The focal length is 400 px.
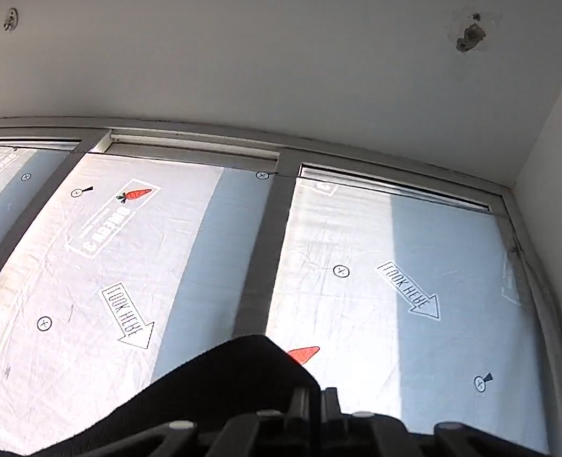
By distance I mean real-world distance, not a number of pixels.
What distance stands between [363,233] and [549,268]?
0.389 meters

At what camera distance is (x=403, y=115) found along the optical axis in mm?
824

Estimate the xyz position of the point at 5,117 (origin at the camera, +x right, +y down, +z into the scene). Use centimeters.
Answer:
(-87.2, -39.0, 103.1)

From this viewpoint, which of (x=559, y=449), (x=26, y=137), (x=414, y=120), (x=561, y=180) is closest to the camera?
(x=559, y=449)

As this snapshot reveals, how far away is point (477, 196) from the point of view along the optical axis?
2.727ft

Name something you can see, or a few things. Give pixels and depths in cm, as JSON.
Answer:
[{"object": "white ceiling", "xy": [256, 30], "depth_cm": 75.9}]

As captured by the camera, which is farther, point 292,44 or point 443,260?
point 292,44

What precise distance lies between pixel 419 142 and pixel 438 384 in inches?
21.63

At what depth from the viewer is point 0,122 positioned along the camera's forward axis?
1.010 m

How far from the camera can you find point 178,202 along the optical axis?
30.47 inches

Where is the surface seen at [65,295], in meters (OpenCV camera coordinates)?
(-0.369, 0.099, 0.610)

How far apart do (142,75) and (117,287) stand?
53.5 cm

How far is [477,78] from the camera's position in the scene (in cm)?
70.9

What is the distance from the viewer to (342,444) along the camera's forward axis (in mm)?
85

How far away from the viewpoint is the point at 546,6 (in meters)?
0.548

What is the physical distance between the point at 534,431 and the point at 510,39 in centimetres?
70.0

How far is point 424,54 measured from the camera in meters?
0.710

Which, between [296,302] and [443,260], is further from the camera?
[443,260]
